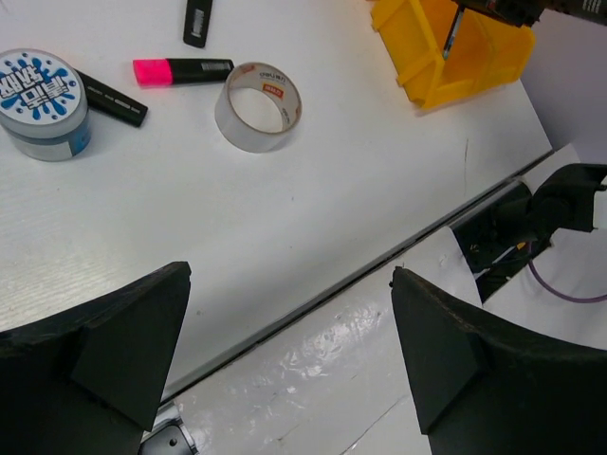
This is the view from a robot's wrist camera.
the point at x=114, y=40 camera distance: 0.373 m
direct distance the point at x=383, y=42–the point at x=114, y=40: 0.363 m
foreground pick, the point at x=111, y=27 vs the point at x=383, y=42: The point at x=111, y=27
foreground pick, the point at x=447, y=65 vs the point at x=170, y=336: The point at x=170, y=336
